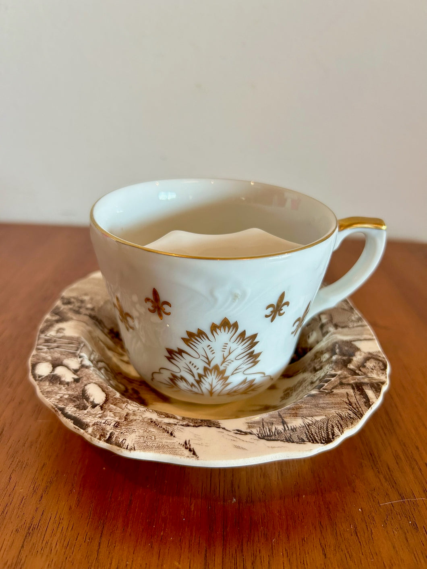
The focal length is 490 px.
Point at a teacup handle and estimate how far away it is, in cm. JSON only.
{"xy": [359, 266], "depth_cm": 21.2}
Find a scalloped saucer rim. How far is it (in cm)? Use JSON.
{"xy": [206, 433], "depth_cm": 16.2}
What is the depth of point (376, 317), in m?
0.283
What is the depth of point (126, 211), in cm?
22.1
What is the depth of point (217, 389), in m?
0.195
